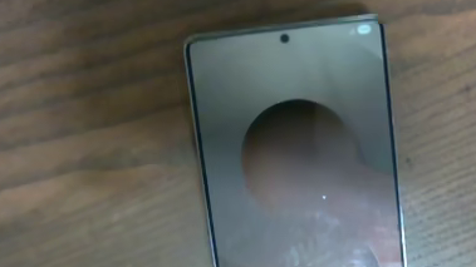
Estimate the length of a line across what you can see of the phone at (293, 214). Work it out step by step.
Actual span ≈ 7.6 cm
Edge pixels: (209, 224), (399, 203)
Apparent span = √((399 − 209)² + (224 − 203)²) = 191 px
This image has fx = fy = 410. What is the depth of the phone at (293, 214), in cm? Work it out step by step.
Depth = focal length × actual span ÷ apparent span = 410 × 7.6 ÷ 191 = 16.3 cm
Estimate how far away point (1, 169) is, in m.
0.16
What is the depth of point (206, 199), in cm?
16.3
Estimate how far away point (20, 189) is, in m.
0.17
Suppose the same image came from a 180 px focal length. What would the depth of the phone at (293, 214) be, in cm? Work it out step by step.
Depth = focal length × actual span ÷ apparent span = 180 × 7.6 ÷ 191 = 7.2 cm
